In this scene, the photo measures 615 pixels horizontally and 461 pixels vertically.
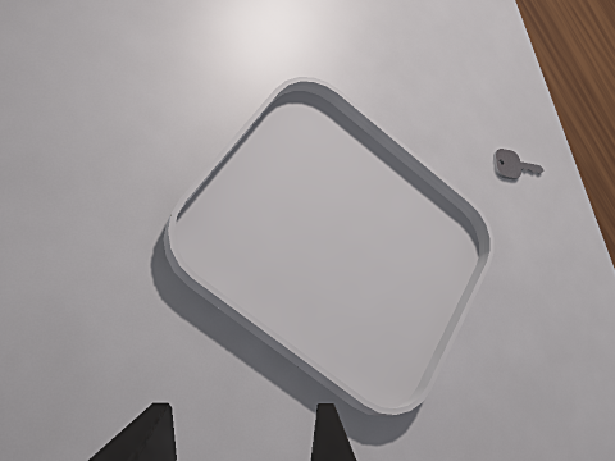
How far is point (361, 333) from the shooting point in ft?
1.08

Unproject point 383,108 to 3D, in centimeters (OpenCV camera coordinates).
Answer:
(4.9, -7.8, 38.7)

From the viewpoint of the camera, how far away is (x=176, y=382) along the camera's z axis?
0.949 feet

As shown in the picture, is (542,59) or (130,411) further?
(542,59)

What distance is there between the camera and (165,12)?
0.35 m

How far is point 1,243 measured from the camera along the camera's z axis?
0.922 ft

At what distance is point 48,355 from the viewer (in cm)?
27.3

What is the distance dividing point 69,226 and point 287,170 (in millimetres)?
117

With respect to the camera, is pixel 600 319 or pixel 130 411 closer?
pixel 130 411

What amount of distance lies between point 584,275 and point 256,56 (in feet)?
0.86

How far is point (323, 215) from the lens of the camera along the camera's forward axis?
1.125 ft

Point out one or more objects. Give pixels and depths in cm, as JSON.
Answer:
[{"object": "key", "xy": [511, 164], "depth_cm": 41.0}, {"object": "tray", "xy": [333, 246], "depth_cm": 33.9}]

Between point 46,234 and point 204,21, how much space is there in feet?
0.51

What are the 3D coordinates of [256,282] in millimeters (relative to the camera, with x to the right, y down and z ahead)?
(-26, 27, 316)

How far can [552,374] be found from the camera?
1.217 feet

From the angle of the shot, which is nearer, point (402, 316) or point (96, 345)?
point (96, 345)

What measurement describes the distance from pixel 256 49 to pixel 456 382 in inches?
8.97

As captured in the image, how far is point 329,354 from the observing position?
1.044 feet
